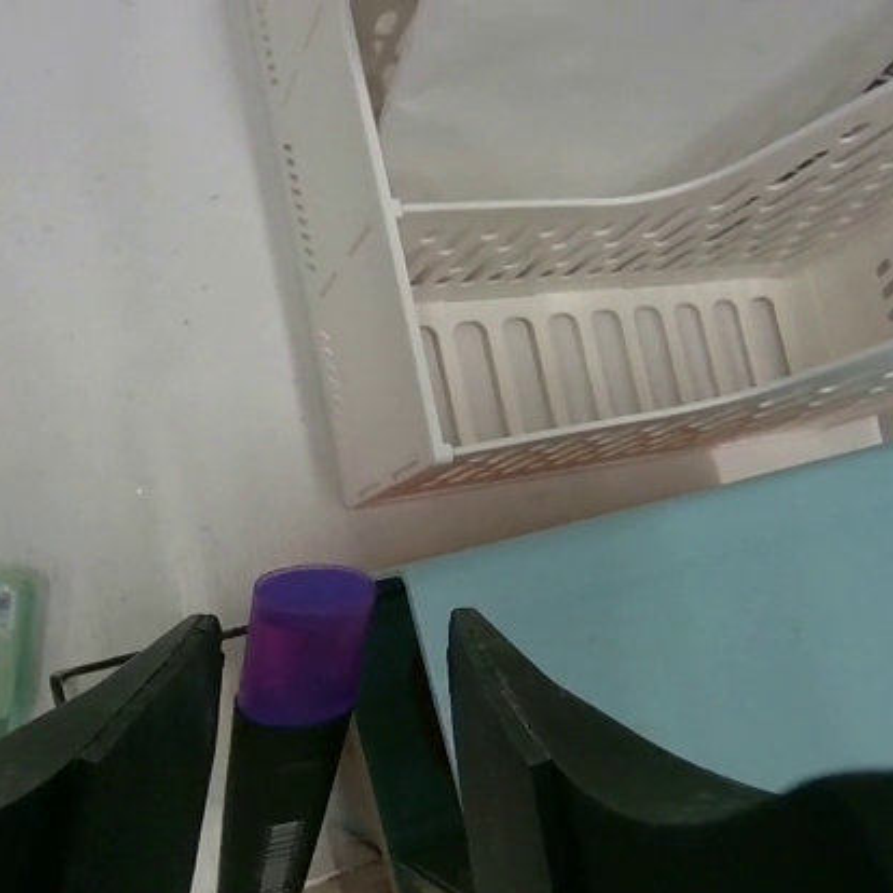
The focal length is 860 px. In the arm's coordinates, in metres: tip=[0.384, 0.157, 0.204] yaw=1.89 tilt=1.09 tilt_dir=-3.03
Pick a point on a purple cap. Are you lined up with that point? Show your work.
Purple cap: at (309, 613)
Going straight down, the gripper lands at: (291, 641)
Error right in the image: about 0.002 m
Error up in the image: about 0.006 m
Image right, in the arm's axes = (cos(yaw), sin(yaw)) = (cos(1.89), sin(1.89)) = (-0.314, 0.949)
Image up, in the arm's axes = (-sin(yaw), cos(yaw)) = (-0.949, -0.314)
Move = error right * image right + error up * image up = 0.002 * (-0.314, 0.949) + 0.006 * (-0.949, -0.314) = (-0.006, 0.000) m
Goal = tip + move = (0.384, 0.157) + (-0.006, 0.000) = (0.378, 0.157) m
Distance to move = sqrt((-0.006)^2 + 0.000^2) = 0.006 m
Lined up (within 0.02 m)? 0.006 < 0.02, so yes
